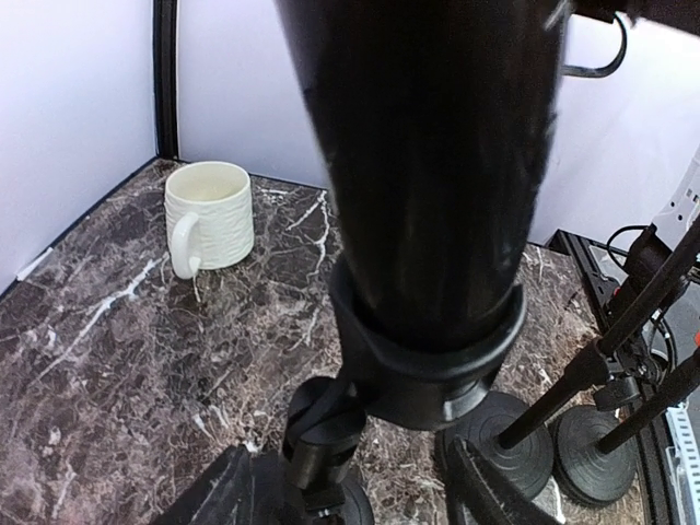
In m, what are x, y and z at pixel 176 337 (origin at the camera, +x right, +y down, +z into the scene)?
(-0.152, 0.068, 0.320)

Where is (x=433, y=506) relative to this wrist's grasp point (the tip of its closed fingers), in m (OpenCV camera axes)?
(0.068, 0.130, 0.146)

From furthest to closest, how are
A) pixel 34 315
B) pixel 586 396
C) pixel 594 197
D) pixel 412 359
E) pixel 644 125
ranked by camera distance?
pixel 594 197 > pixel 644 125 > pixel 586 396 > pixel 34 315 > pixel 412 359

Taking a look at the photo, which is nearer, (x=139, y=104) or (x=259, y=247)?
(x=259, y=247)

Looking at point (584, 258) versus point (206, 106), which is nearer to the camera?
point (584, 258)

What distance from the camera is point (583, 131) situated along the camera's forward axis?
1.577ft

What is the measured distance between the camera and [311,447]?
0.292ft

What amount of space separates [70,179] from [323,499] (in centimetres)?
51.4

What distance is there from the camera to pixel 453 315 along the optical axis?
0.060 m

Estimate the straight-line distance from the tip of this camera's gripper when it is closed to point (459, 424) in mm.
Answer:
221

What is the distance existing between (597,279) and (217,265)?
535mm

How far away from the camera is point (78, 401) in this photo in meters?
0.247

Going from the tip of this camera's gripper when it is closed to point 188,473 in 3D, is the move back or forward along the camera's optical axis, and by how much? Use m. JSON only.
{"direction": "forward", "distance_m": 0.138}

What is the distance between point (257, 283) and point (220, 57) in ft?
1.288

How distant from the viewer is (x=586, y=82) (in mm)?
434

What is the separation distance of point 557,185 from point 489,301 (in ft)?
1.985

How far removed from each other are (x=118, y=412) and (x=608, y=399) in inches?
14.03

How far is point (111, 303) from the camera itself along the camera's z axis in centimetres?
33.2

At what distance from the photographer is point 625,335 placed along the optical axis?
167mm

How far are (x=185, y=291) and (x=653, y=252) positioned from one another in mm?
524

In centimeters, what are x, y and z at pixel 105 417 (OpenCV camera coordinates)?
(-19.1, 12.4, 24.6)

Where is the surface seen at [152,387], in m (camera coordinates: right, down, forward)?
(-0.158, 0.104, 0.276)

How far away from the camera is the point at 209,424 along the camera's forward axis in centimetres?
26.4

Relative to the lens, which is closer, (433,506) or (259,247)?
(433,506)

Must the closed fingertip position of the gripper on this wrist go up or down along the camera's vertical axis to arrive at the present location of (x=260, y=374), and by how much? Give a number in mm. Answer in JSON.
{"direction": "down", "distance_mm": 41}

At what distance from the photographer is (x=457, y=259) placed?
0.052 metres

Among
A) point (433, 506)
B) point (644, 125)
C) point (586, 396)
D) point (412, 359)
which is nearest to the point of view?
point (412, 359)
